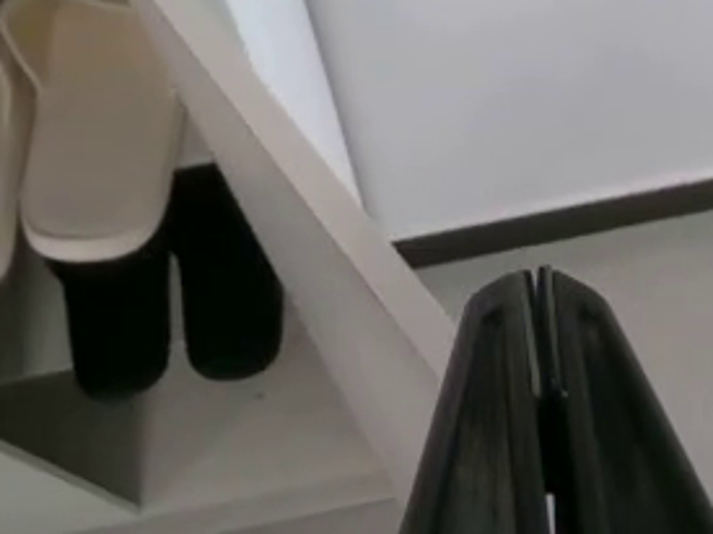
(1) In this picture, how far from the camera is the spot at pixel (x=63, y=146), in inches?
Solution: The depth is 20.2 in.
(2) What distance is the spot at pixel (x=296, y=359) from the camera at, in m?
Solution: That's 0.980 m.
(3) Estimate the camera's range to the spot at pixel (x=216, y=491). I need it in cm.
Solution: I'd say 95.2 cm.
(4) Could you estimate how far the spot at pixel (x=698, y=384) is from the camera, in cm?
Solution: Somewhere near 100.0 cm.
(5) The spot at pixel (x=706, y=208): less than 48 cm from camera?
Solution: No.
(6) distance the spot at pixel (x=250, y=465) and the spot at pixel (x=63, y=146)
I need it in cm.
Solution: Around 53.1 cm.
